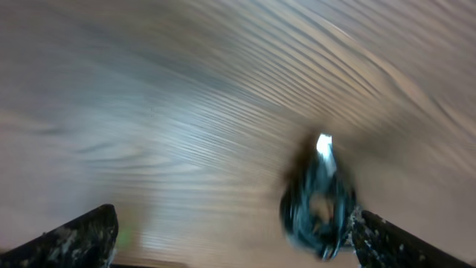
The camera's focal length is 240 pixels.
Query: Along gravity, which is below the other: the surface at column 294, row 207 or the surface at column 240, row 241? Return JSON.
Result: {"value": "surface at column 240, row 241"}
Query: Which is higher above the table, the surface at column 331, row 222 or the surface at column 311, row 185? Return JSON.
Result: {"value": "surface at column 331, row 222"}
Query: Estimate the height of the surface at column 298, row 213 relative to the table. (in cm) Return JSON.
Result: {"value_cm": 2.8}
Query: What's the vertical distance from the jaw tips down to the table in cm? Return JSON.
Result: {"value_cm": 12.1}
